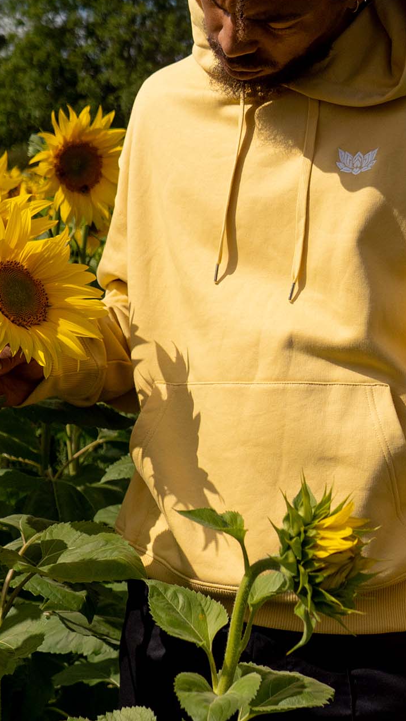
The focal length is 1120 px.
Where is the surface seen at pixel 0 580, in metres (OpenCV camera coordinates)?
(-0.38, 0.41, 2.11)

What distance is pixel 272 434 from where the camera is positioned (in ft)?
5.62

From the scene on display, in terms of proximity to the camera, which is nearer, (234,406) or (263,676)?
(263,676)

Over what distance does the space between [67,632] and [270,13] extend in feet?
3.98

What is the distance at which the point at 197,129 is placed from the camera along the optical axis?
193 centimetres

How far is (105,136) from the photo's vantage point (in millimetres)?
2954

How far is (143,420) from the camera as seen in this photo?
6.31ft

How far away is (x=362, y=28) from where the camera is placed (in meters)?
1.77

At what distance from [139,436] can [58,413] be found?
0.31 meters

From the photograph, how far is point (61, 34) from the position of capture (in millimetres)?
44975

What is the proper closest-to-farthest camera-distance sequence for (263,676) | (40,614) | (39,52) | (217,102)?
1. (263,676)
2. (40,614)
3. (217,102)
4. (39,52)

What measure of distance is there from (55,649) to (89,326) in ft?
2.34

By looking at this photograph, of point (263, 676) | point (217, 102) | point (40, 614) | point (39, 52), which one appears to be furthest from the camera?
point (39, 52)

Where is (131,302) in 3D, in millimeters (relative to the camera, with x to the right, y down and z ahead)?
(-128, -106, 2020)

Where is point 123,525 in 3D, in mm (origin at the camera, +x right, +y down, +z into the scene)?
(-142, 293, 2013)

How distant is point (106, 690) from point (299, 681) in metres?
1.22

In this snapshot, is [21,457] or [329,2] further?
[21,457]

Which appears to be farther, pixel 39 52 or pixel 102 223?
pixel 39 52

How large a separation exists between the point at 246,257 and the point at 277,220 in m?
0.08

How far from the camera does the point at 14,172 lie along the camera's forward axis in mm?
3146

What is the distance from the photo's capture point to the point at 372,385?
5.55 feet

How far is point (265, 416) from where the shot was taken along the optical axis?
5.64ft

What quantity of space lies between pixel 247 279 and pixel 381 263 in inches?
8.8
